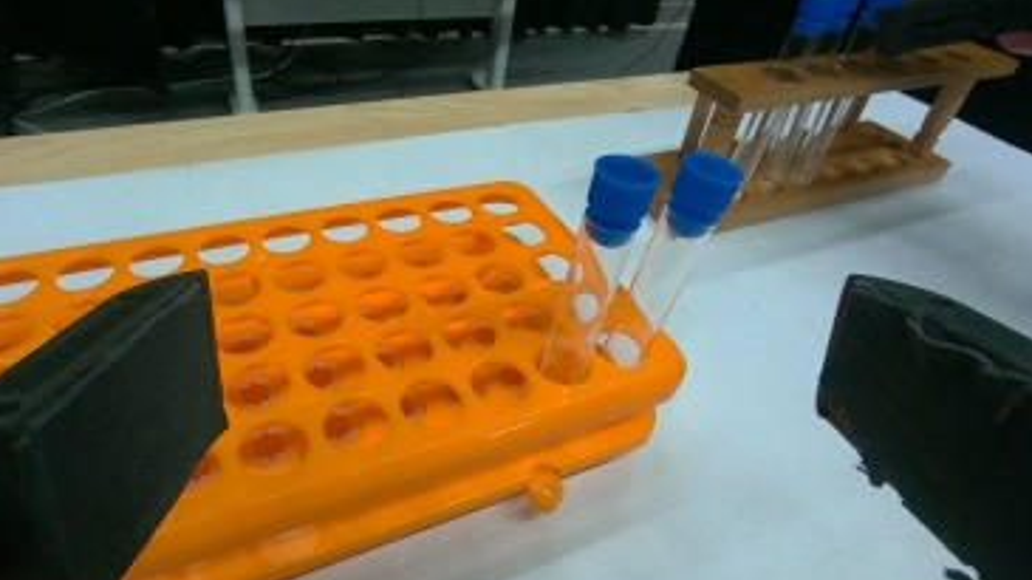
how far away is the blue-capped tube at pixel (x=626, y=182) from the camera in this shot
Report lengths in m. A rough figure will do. 0.15 m.
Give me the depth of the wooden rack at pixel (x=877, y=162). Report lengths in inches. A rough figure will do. 16 in.
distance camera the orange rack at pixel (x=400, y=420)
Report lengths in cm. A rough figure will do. 17 cm.
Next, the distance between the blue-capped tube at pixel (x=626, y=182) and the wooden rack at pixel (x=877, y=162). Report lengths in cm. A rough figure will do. 36 cm.
